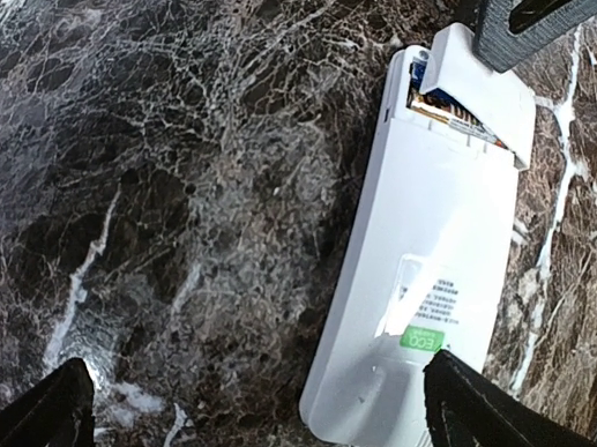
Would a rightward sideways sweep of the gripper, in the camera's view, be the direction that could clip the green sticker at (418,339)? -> Yes.
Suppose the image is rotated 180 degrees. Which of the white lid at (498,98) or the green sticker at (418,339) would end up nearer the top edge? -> The green sticker.
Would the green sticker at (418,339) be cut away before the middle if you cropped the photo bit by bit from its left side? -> No.
